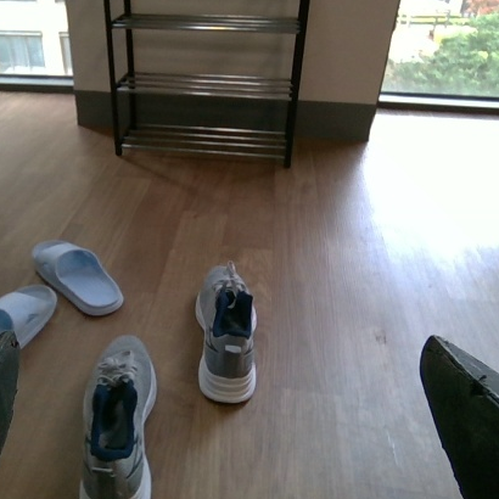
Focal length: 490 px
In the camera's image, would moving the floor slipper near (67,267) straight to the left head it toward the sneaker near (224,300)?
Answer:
No
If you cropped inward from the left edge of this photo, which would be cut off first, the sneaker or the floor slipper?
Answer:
The floor slipper
